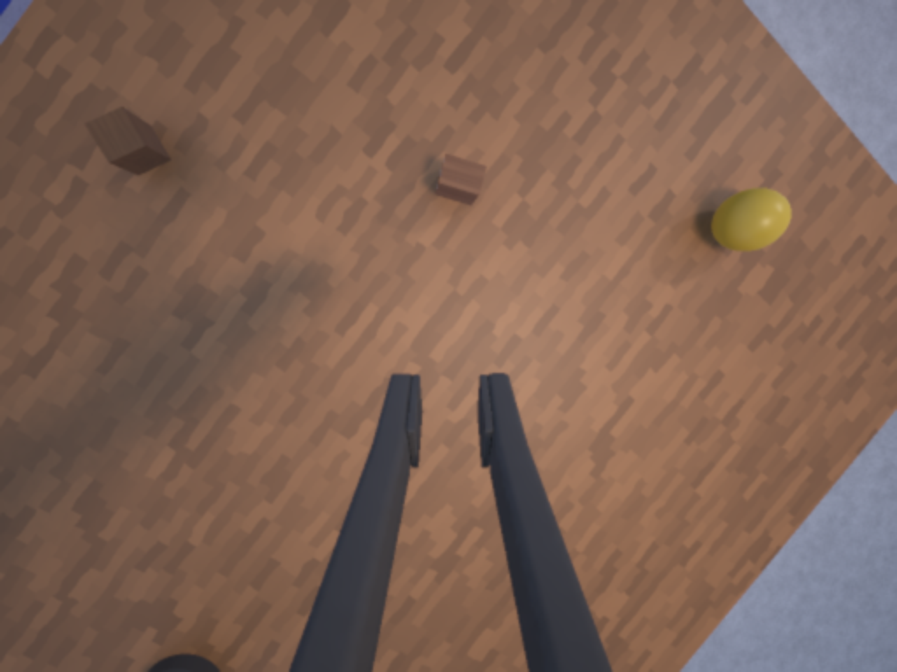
The off-center distance of the cube at (128, 140) from the gripper centerline is 11 inches to the left.
In this image, the depth of the block at (459, 179) is roughly 13 inches.
Only counting the approach direction, the ball is forward of the fingertip plane by 11 inches.
The forward distance from the fingertips along the gripper's axis to the cube at (128, 140) is 10 inches.
The off-center distance of point (298, 142) from the gripper centerline is 6 inches to the left.
